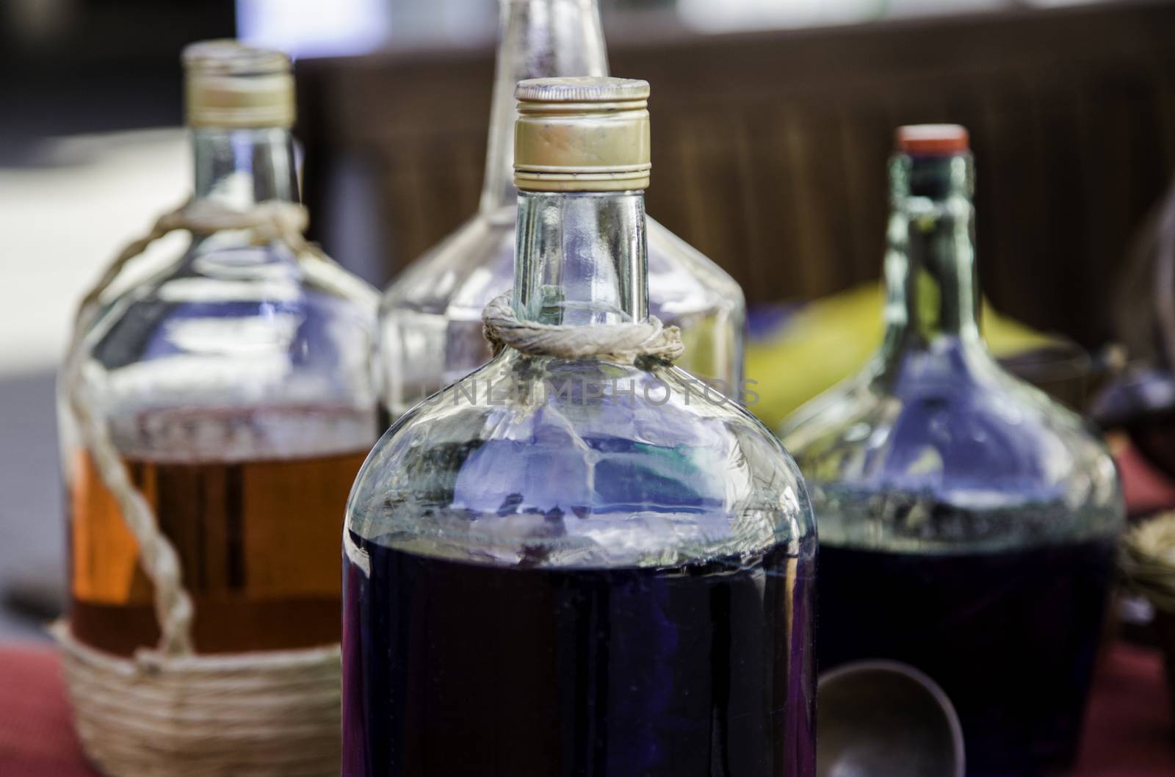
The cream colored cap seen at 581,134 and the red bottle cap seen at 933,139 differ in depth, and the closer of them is the cream colored cap.
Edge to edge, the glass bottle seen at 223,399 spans 10.7cm.
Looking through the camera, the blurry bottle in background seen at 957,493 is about 77.7cm away.
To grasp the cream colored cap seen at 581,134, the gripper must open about 3.1cm.
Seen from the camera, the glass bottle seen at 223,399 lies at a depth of 78.4cm.
